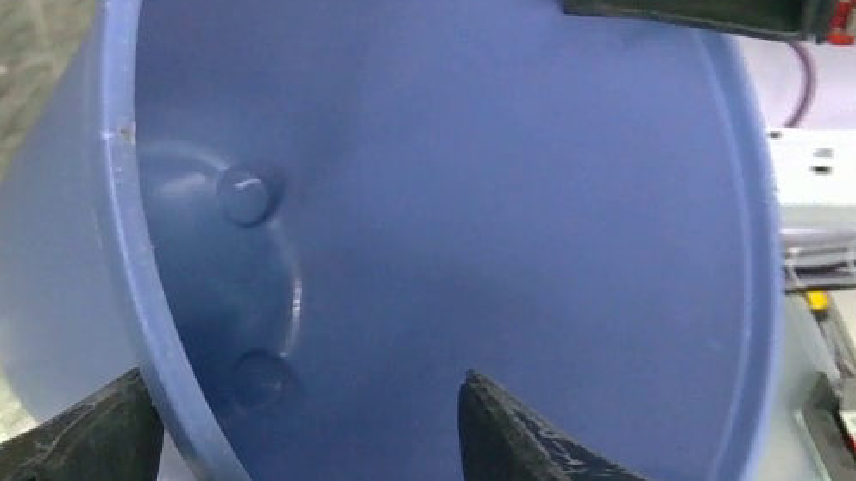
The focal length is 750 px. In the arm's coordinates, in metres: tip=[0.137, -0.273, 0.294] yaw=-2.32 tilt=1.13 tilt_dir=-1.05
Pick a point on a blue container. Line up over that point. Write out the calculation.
Blue container: pixel (382, 180)
Where the gripper would land: (34, 398)
Offset right in the picture ≈ 0.109 m
Offset up in the picture ≈ 0.096 m
Picture right, in the arm's axes = (cos(yaw), sin(yaw)) = (cos(-2.32), sin(-2.32)) = (-0.681, -0.732)
Picture up, in the arm's axes = (-sin(yaw), cos(yaw)) = (0.732, -0.681)
Move = offset right · picture right + offset up · picture up = 0.109 · (-0.681, -0.732) + 0.096 · (0.732, -0.681) = (-0.004, -0.145) m
New position = tip + move = (0.137, -0.273) + (-0.004, -0.145) = (0.133, -0.418) m
Distance to move = √((-0.004)² + (-0.145)²) = 0.145 m
Lined up before moving (within 0.02 m)? 0.145 ≥ 0.02, so no
